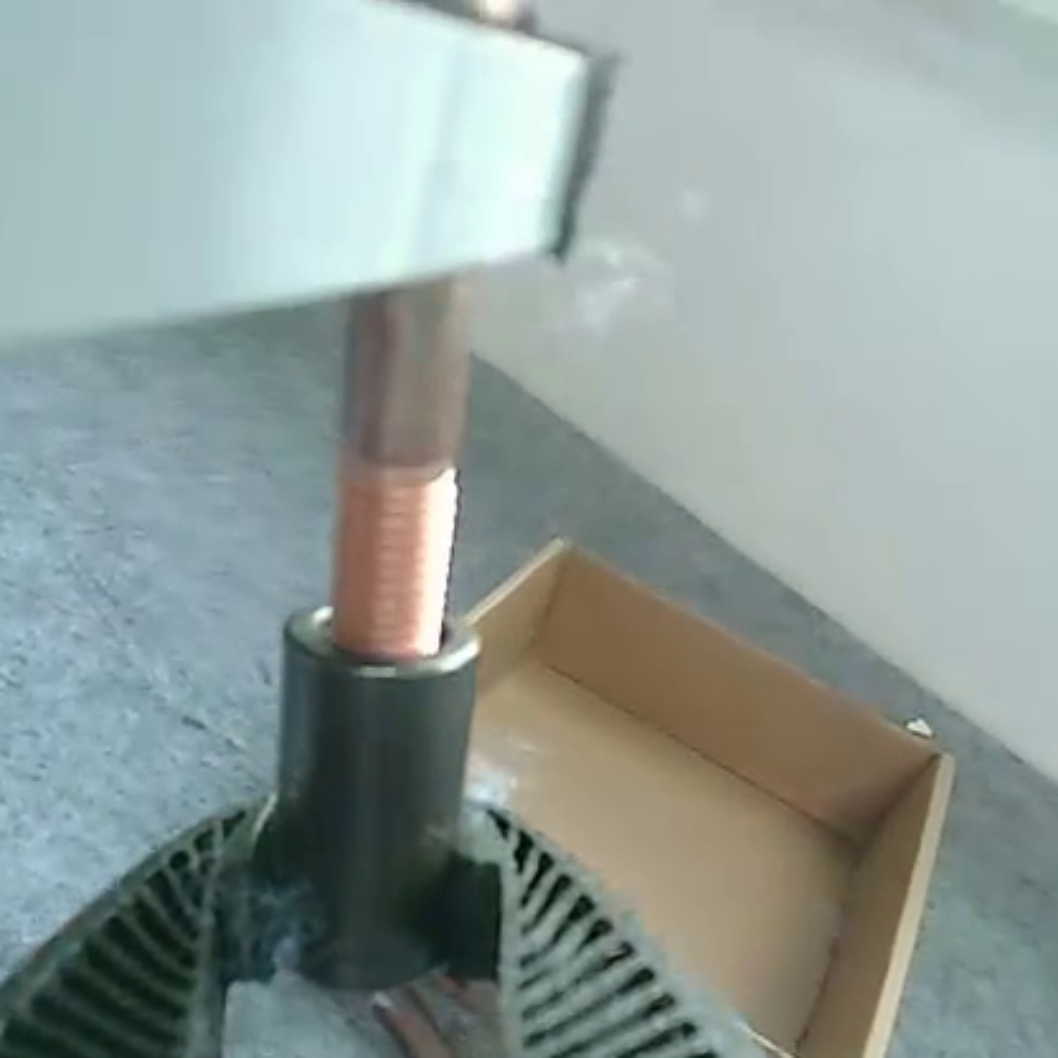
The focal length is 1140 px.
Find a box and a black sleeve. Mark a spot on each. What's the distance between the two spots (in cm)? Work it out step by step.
Box: at (868, 835), depth ≈ 39.4 cm
Black sleeve: at (379, 787), depth ≈ 10.4 cm
Offset in the image plane ≈ 16.7 cm
Depth offset = 39.4 - 10.4 = 29.0 cm
Distance = √(offset in the image plane² + depth offset²) = √(16.7² + 29.0²) = 33.5 cm
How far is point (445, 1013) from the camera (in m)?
0.303
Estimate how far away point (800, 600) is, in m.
0.530
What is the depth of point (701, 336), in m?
0.546
